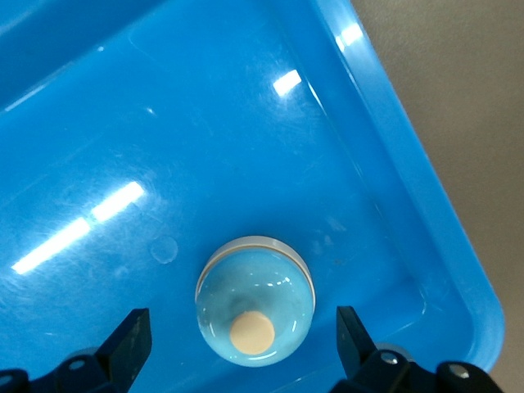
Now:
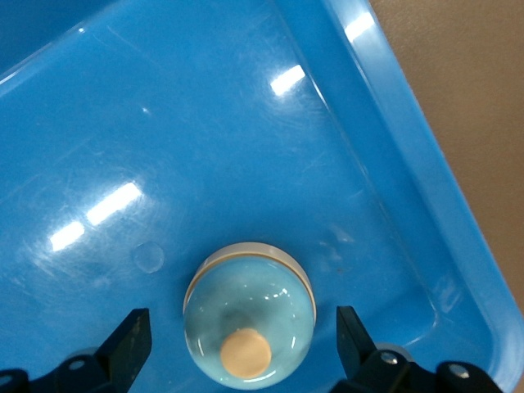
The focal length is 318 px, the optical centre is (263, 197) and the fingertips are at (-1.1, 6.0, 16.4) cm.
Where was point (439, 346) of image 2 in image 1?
[427, 330]
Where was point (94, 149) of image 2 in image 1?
[115, 151]
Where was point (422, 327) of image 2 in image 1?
[412, 314]
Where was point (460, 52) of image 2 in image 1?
[446, 64]
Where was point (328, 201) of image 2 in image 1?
[327, 199]
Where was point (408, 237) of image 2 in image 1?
[399, 231]
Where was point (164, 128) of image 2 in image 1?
[178, 131]
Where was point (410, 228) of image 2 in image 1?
[401, 223]
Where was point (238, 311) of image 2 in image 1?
[245, 296]
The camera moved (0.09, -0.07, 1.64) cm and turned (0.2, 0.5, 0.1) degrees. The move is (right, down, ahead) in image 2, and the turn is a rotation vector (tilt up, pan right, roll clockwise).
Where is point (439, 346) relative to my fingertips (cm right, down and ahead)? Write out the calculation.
Match in image 1: (427, 330)
Lens distortion: small
Without the rotation = (427, 330) rotated by (-0.2, -0.5, -0.1) degrees = (424, 330)
Parallax in y = 330 - 346 = -16 px
Pixels from centre = 330 - 197 = 133 px
Depth = (focal length * move down - pixels from centre * move ahead) / parallax = (318 * (-0.07) - 133 * 1.64) / (-16) = (-22.26 - 218.12) / (-16) = -240.38 / (-16) = 15.0 cm
Right of the camera = (x - centre x) * depth / focal length = (439 - 263) * 15.0 / 318 = 8.3 cm
Down from the camera = (y - centre y) * depth / focal length = (346 - 197) * 15.0 / 318 = 7.0 cm
From the fingertips = (right, down, depth) - fingertips = (8.3, 7.0, 15.0) - (-1.1, 6.0, 16.4) = (9.4, 1.0, -1.4) cm
Between the fingers? no
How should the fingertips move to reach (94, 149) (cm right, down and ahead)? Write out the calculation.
Match in image 1: (115, 151)
Lens distortion: small
Without the rotation = (115, 151) rotated by (-0.2, -0.5, -0.1) degrees = (112, 152)
Parallax in x = 112 - 94 = 18 px
Pixels from centre = 112 - 263 = -151 px
Depth = (focal length * move right - pixels from centre * move ahead) / parallax = (318 * 0.09 - (-151) * 1.64) / 18 = (28.62 - (-247.64)) / 18 = 276.26 / 18 = 15.3 cm
Right of the camera = (x - centre x) * depth / focal length = (94 - 263) * 15.3 / 318 = -8.1 cm
Down from the camera = (y - centre y) * depth / focal length = (149 - 197) * 15.3 / 318 = -2.3 cm
From the fingertips = (right, down, depth) - fingertips = (-8.1, -2.3, 15.3) - (-1.1, 6.0, 16.4) = (-7.0, -8.3, -1.1) cm
Between the fingers? no
